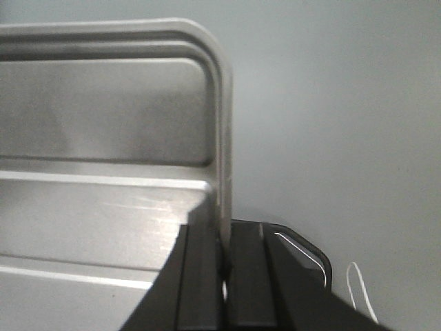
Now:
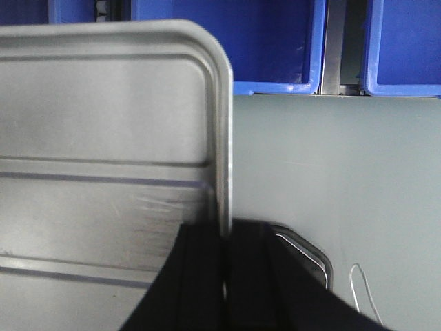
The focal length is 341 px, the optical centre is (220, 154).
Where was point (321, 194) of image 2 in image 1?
[318, 193]
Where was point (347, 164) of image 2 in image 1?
[344, 164]
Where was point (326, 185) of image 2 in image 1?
[323, 184]
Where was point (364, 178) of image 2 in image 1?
[361, 177]
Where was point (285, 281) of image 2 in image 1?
on the gripper
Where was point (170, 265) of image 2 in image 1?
on the gripper
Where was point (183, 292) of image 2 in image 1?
on the gripper
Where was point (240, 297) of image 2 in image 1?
on the gripper
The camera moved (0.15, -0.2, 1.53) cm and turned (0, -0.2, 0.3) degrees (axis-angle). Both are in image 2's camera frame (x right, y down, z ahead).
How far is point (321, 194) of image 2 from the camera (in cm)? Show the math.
Same point in image 1: (318, 193)
Lens distortion: small
Corrected for the turn = (318, 193) rotated by (0, 0.2, -0.3) degrees = (319, 193)
Parallax in x = 319 − 321 = -2 px, too small to triangulate
Depth ≈ 91.8 cm
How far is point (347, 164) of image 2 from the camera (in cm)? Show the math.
Same point in image 1: (344, 164)
Lens distortion: small
Corrected for the turn = (344, 164) rotated by (0, 0.2, -0.3) degrees = (345, 163)
Parallax in x = 345 − 347 = -2 px, too small to triangulate
Depth ≈ 90.1 cm
